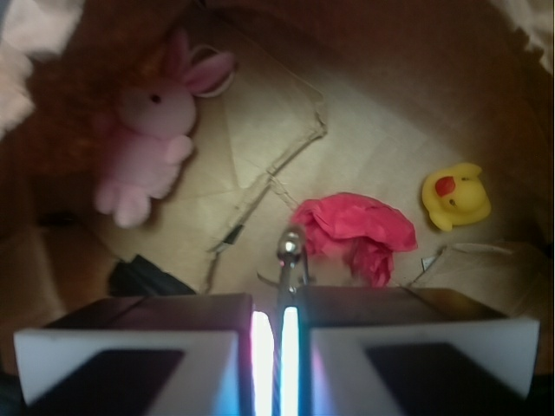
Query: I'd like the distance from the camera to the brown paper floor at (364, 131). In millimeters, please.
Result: 151 millimetres.
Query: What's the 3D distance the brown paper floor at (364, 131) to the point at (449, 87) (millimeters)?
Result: 44 millimetres.
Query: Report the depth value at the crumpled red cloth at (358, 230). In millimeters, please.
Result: 117 millimetres.
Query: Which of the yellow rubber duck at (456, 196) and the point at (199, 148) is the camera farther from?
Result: The point at (199, 148).
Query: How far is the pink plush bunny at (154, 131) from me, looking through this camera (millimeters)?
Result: 140 millimetres.
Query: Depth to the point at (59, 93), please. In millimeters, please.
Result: 123 millimetres.
